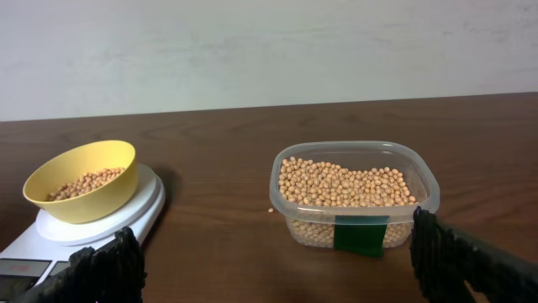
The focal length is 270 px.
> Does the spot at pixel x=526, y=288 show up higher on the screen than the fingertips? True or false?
False
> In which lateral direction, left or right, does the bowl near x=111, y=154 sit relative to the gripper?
Left
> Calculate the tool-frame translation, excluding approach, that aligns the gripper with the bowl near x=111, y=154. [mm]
Left by 213 millimeters / down by 87 millimeters
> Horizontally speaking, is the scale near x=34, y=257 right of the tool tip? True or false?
False
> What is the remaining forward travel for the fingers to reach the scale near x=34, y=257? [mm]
144 millimeters
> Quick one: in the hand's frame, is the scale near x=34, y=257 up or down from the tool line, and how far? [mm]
Down by 156 millimeters
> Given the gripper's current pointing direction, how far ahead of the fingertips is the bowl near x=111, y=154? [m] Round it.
0.26 meters
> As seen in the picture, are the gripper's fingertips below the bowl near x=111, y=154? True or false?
True
